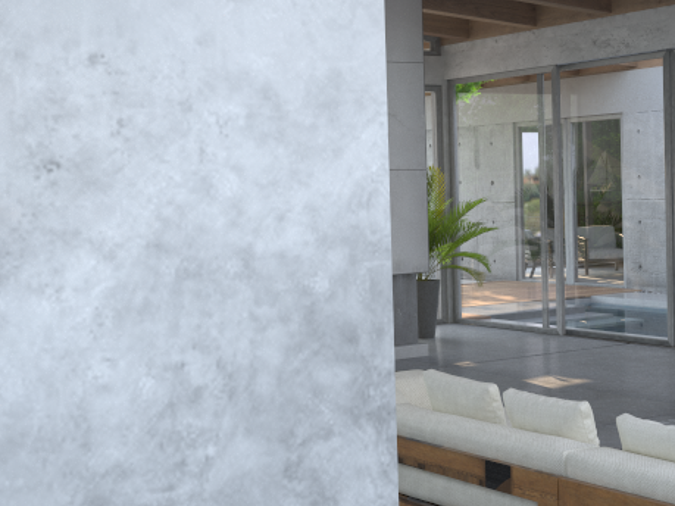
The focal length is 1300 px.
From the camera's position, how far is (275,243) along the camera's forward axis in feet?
5.78

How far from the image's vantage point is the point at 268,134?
1750mm

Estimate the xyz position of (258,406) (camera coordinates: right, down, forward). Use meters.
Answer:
(-0.11, 0.21, 1.75)

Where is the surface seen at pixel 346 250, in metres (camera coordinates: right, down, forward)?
(0.01, 0.00, 1.82)

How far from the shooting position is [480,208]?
14.2m

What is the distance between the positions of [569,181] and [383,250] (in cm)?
1151

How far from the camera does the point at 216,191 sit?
1.71 metres

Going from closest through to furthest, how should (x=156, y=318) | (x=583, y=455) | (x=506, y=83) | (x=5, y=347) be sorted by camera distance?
1. (x=5, y=347)
2. (x=156, y=318)
3. (x=583, y=455)
4. (x=506, y=83)

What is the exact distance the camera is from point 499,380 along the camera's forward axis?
34.0 feet

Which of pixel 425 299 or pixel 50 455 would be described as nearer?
pixel 50 455

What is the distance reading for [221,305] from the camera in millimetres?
1720

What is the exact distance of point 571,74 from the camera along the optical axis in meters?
13.0

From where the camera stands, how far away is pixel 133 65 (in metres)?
1.65

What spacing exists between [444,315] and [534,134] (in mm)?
2460

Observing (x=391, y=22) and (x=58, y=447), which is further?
(x=391, y=22)

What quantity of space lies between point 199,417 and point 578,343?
11.1 meters

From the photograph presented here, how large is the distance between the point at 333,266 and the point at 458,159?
1284 cm

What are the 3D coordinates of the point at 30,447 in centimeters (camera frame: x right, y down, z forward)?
(-37, 24, 159)

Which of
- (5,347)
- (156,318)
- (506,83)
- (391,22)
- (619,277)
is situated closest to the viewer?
(5,347)

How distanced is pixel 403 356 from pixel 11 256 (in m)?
10.4

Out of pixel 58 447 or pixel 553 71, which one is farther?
pixel 553 71

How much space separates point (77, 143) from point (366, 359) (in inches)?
20.3

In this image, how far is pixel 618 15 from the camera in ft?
40.0
